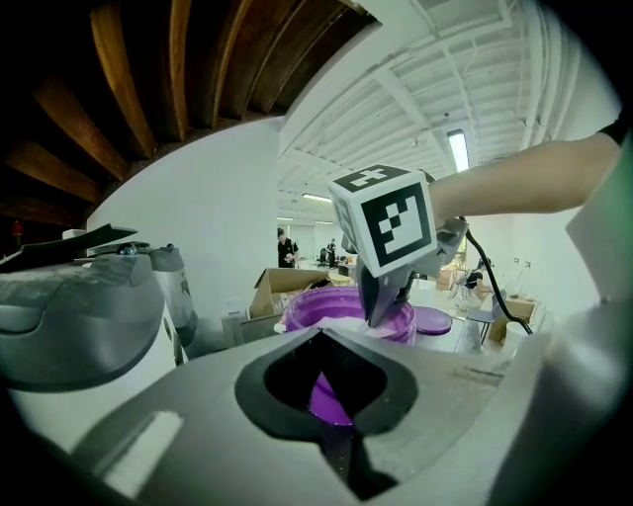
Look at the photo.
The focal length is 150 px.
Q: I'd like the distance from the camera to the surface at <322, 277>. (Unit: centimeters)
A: 119.8 cm
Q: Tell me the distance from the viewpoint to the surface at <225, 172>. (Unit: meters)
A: 1.060 m
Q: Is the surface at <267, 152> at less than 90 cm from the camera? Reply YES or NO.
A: NO
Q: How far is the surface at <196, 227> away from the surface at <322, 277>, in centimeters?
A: 109.4 cm
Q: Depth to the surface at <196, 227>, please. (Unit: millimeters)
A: 982 mm
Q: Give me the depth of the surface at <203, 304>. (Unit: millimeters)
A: 1058 mm
